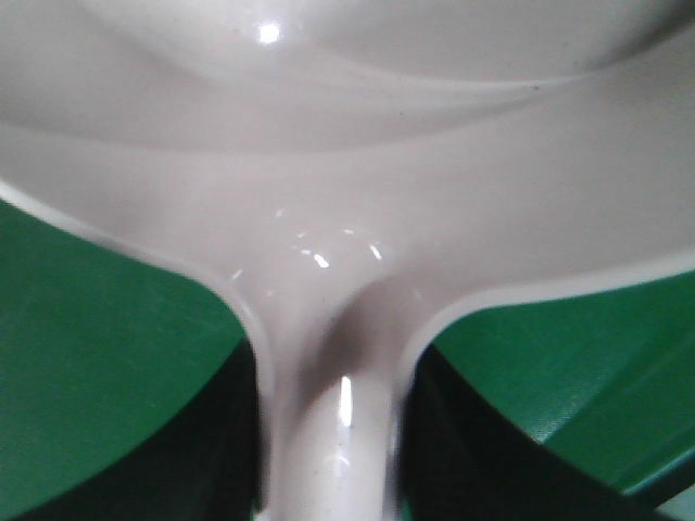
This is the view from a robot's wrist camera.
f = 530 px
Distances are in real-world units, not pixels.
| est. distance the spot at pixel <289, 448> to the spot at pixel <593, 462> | 6.7 inches |
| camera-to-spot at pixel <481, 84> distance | 4.9 inches |
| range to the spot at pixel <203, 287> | 6.6 inches |
